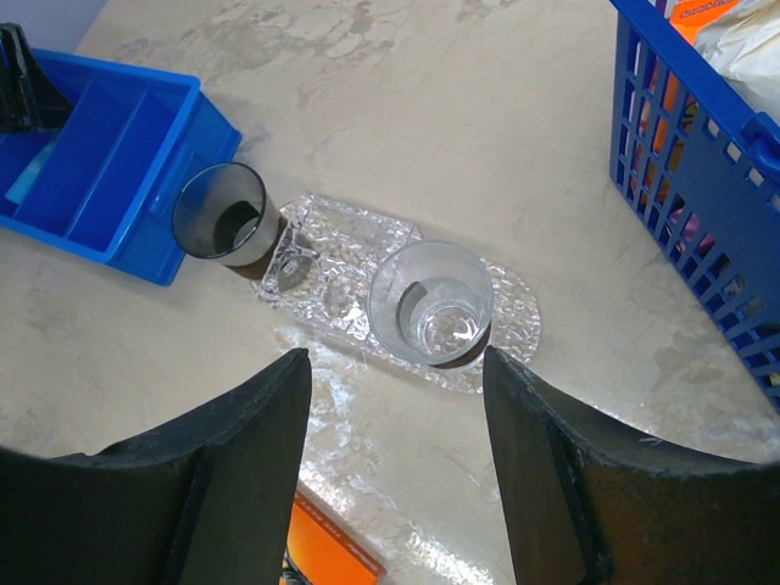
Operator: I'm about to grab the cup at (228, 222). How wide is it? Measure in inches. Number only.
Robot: 3.4
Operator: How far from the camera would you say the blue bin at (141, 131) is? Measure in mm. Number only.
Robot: 503
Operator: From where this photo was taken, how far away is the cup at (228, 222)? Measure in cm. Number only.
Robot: 42.6
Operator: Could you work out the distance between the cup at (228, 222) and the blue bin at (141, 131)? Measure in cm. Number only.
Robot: 18.0
